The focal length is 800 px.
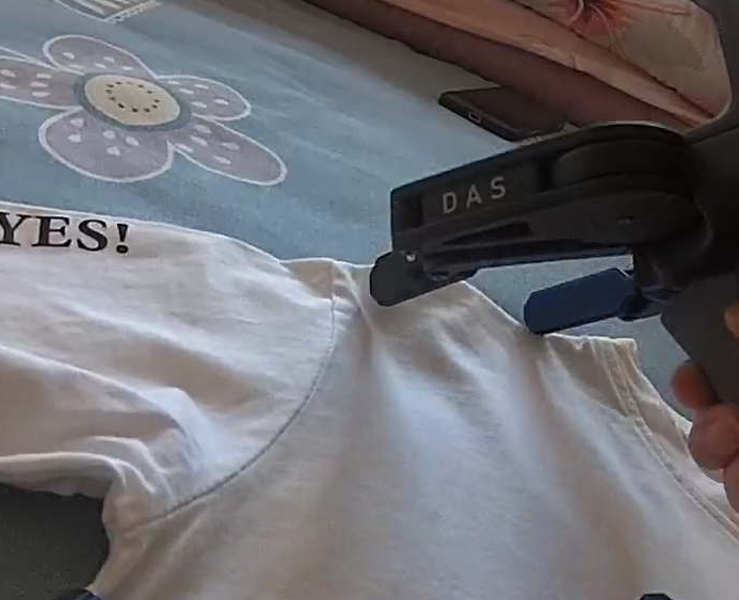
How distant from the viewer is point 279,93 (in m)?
0.487

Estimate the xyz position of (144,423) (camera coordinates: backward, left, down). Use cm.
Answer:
(-17.7, 5.2, 2.8)

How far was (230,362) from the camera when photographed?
228 mm

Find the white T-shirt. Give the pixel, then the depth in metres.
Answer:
(379, 504), 0.207 metres

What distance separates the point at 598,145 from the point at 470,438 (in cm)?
10.7

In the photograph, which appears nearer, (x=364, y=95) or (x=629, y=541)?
(x=629, y=541)

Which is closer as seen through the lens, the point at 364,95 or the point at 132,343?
the point at 132,343

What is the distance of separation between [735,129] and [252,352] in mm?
151

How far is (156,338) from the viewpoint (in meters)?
0.224

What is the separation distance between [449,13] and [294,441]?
69.1 centimetres

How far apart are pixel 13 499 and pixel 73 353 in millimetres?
56

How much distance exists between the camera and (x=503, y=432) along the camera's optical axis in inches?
10.37

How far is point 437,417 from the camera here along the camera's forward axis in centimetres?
25.4

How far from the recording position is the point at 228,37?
544 millimetres

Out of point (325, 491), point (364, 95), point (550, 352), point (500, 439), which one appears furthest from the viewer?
point (364, 95)

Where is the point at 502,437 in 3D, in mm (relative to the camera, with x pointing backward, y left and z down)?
(-261, -45, 45)

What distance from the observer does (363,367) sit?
0.257 metres

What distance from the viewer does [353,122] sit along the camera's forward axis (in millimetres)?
498
